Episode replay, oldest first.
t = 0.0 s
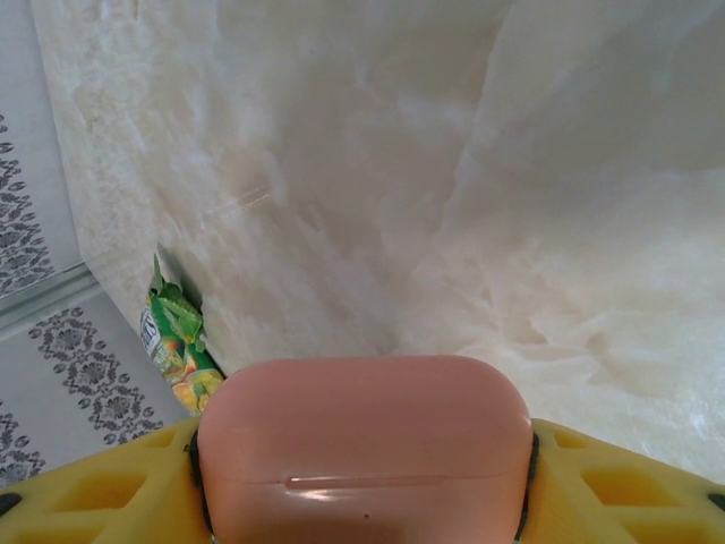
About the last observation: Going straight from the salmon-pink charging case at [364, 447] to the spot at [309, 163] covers 5.1 inches.
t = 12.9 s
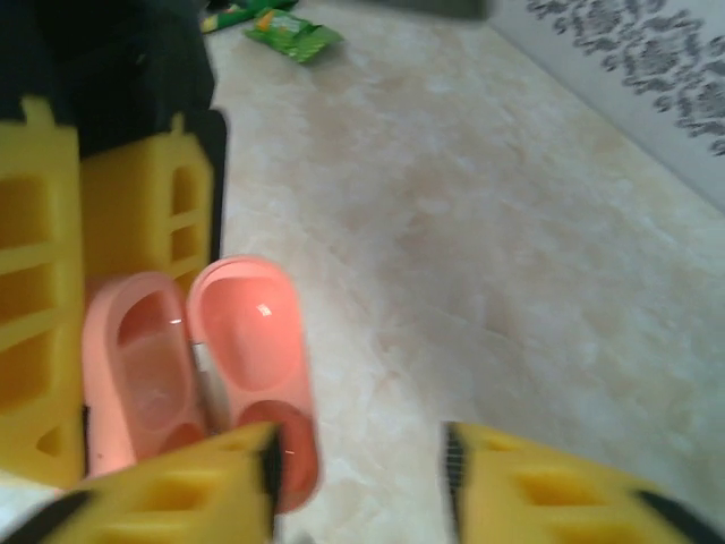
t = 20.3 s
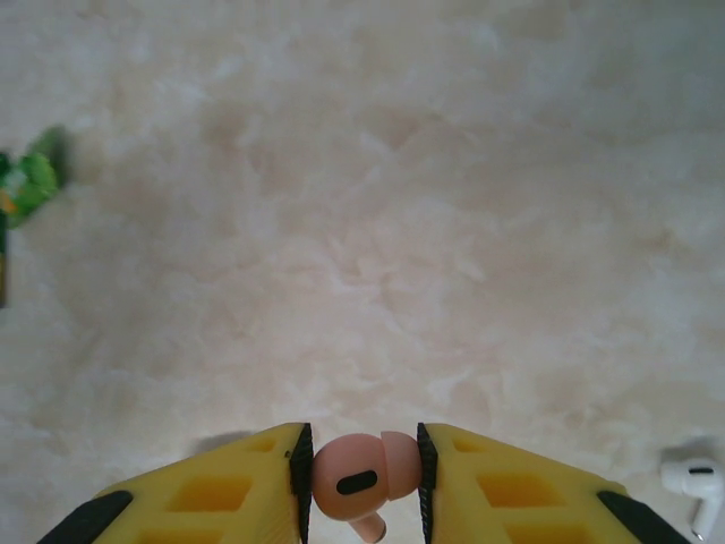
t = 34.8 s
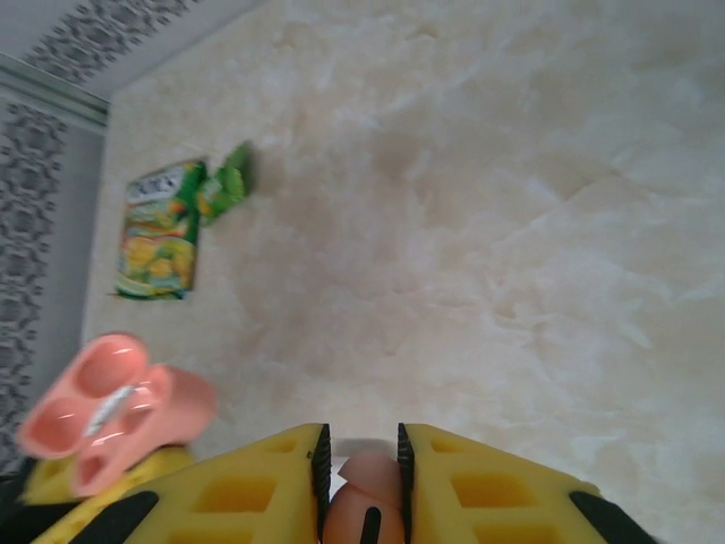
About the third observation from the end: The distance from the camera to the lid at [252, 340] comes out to 3.7 inches.
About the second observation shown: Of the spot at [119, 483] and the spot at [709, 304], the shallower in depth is the spot at [119, 483].
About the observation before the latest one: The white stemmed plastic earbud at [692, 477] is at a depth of 7.1 inches.
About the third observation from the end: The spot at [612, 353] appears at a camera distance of 12.6 inches.
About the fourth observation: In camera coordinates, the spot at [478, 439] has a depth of 10.6 inches.
